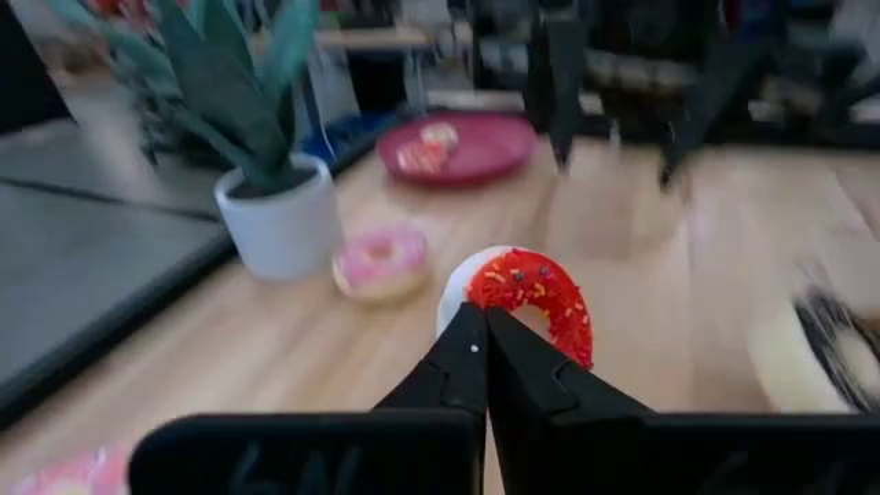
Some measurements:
(1) What gripper opening do I need for the pink-iced donut at [380, 266]? Measure in centimeters. Round it. Just the number.
Solution: 7
(2) Can you tell how far the pink-iced donut at [380, 266] is from the camera? Measure in centimeters. Round it. Just the number.
Solution: 34
